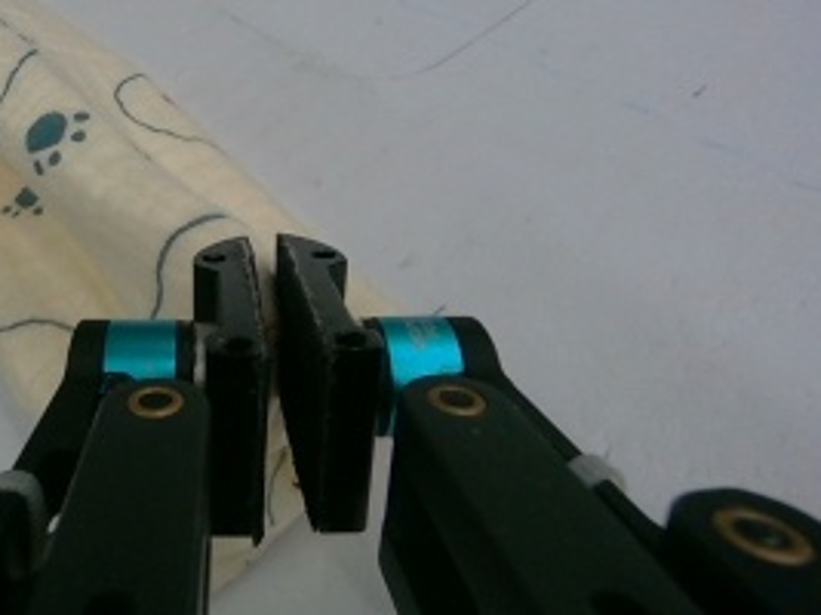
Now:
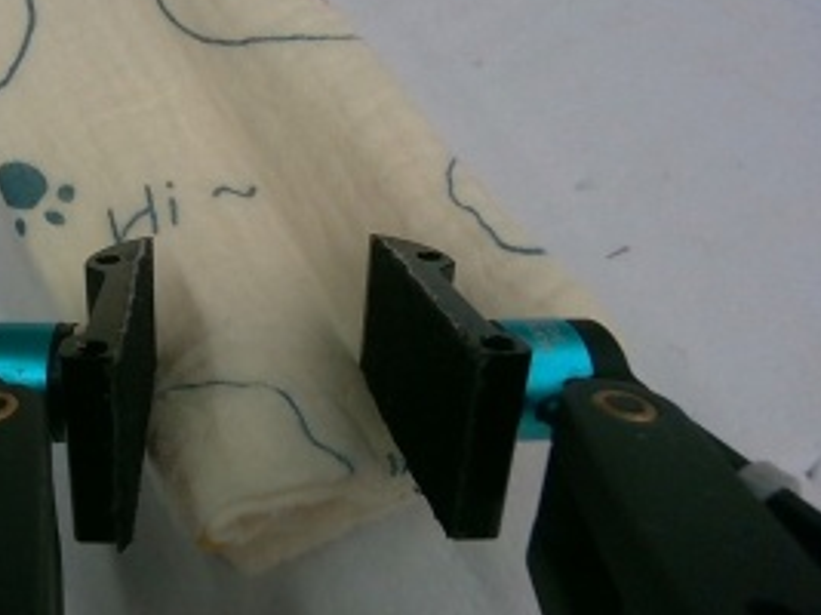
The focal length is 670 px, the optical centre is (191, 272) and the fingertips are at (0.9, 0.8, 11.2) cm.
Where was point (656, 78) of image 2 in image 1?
[456, 162]
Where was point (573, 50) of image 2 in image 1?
[390, 155]
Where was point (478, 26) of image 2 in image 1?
[316, 152]
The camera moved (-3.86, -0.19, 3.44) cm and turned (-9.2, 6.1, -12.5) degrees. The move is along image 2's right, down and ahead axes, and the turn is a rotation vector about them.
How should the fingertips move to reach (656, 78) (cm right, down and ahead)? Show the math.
Match in image 1: (456, 162)
Lens distortion: small
Without the rotation = (456, 162) rotated by (9.2, -6.1, 12.5) degrees = (413, 108)
Parallax in x = 413 − 656 = -243 px
Pixels from centre = 413 − 191 = 222 px
Depth = (focal length × move right − pixels from centre × move ahead) / parallax = (670 × (-3.86) − 222 × 3.44) / (-243) = (-2586.2 − 763.68) / (-243) = -3349.88 / (-243) = 13.8 cm
Right of the camera = (x − centre x) × depth / focal length = (656 − 191) × 13.8 / 670 = 9.6 cm
Down from the camera = (y − centre y) × depth / focal length = (78 − 272) × 13.8 / 670 = -4.0 cm
From the fingertips = (right, down, depth) − fingertips = (9.6, -4.0, 13.8) − (0.9, 0.8, 11.2) = (8.7, -4.8, 2.6) cm
Between the fingers? no
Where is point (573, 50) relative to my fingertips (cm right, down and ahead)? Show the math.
Match in image 1: (390, 155)
Lens distortion: small
Without the rotation = (390, 155) rotated by (9.2, -6.1, 12.5) degrees = (353, 85)
Parallax in x = 353 − 573 = -220 px
Pixels from centre = 353 − 191 = 162 px
Depth = (focal length × move right − pixels from centre × move ahead) / parallax = (670 × (-3.86) − 162 × 3.44) / (-220) = (-2586.2 − 557.28) / (-220) = -3143.48 / (-220) = 14.3 cm
Right of the camera = (x − centre x) × depth / focal length = (573 − 191) × 14.3 / 670 = 8.2 cm
Down from the camera = (y − centre y) × depth / focal length = (50 − 272) × 14.3 / 670 = -4.7 cm
From the fingertips = (right, down, depth) − fingertips = (8.2, -4.7, 14.3) − (0.9, 0.8, 11.2) = (7.3, -5.5, 3.1) cm
Between the fingers? no
